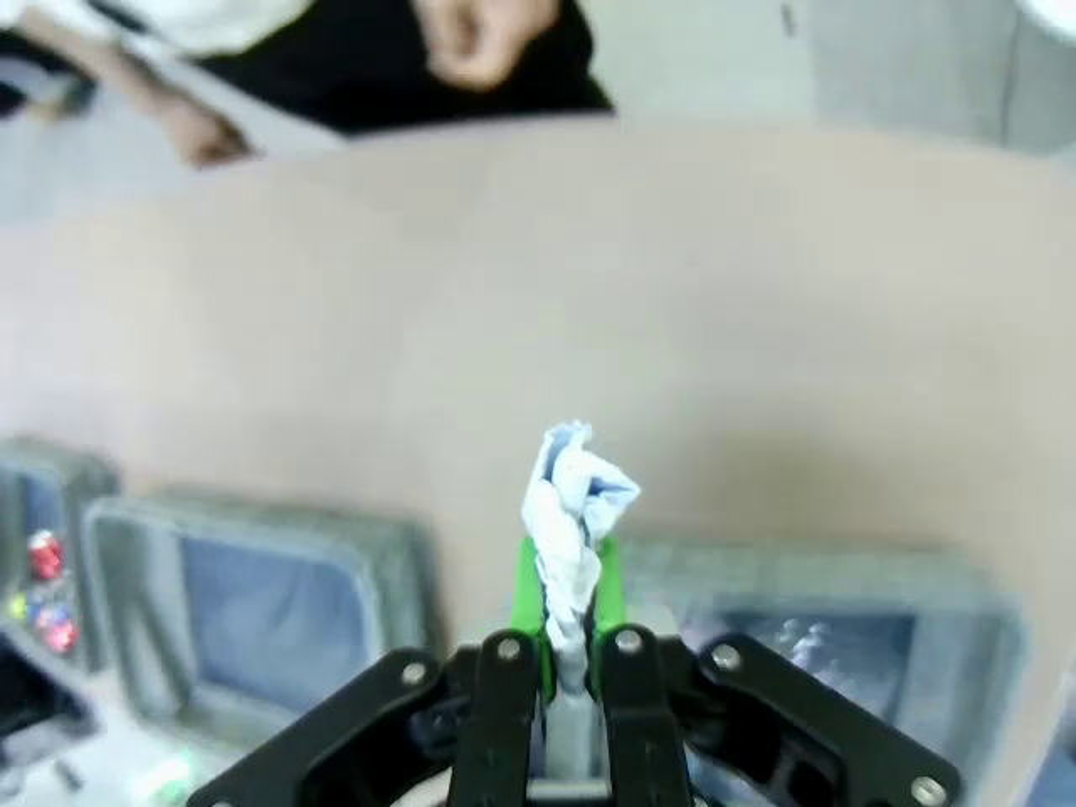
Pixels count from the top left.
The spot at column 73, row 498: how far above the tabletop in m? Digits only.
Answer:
0.063
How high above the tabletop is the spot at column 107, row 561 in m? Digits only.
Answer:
0.074
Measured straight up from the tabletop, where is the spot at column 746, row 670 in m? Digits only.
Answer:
0.265
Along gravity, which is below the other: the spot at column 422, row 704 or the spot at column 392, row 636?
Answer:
spot at column 392, row 636
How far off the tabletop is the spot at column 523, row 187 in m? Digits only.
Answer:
0.000
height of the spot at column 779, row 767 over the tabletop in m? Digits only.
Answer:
0.275
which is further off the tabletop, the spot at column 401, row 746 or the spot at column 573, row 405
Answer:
spot at column 401, row 746
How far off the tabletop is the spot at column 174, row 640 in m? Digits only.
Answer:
0.020
